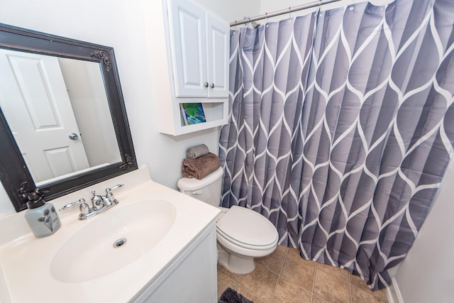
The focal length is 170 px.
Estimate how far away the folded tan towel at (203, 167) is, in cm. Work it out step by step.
Edge pixels: (181, 171), (220, 162)
Physical size ≈ 28.8 cm
Apparent size = sqrt((220 - 181)^2 + (171 - 162)^2) = 40 px
Distance from the camera = focal length * physical size / apparent size = 170 * 28.8 / 40 = 122.4 cm
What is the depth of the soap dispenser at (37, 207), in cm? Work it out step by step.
Edge pixels: (26, 181), (47, 236)
Physical size ≈ 21.5 cm
Apparent size = sqrt((47 - 26)^2 + (236 - 181)^2) = 59 px
Distance from the camera = focal length * physical size / apparent size = 170 * 21.5 / 59 = 61.9 cm
